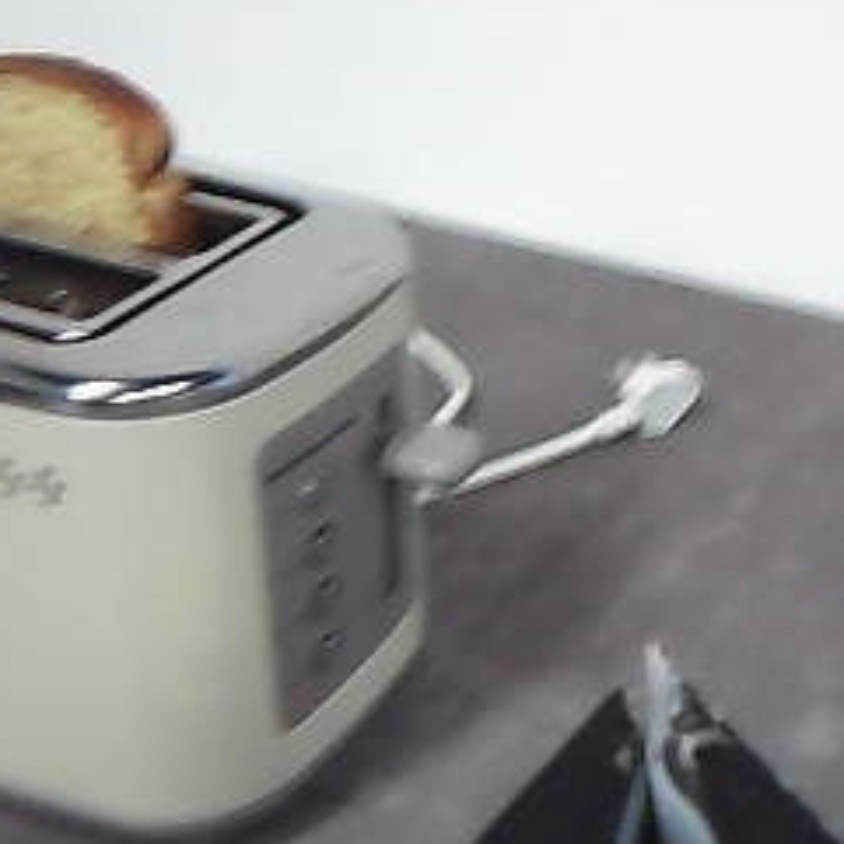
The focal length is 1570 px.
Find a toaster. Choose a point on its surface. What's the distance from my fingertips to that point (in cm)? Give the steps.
Where the fingertips would meet: at (653, 729), depth ≈ 13.4 cm
Toaster: at (47, 516), depth ≈ 45.0 cm
Ahead = object depth − fingertip depth = 45.0 − 13.4 = 31.6 cm
Right of the fingertips ≈ -17.2 cm
Down from the fingertips ≈ 0.0 cm
Total distance = √(ahead² + right² + down²) = √(31.6² + (-17.2)² + 0.0²) = 36.0 cm
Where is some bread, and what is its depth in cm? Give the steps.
Location: (33, 141)
Edges: (42, 232), (75, 60)
Apparent span = √((75 − 42)² + (232 − 60)²) = 175 px
True span ≈ 5.8 cm
Distance from the camera = focal length × true span / apparent span = 1570 × 5.8 / 175 = 52.0 cm
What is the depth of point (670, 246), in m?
0.921
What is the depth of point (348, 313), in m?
0.480
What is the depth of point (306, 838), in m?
0.530
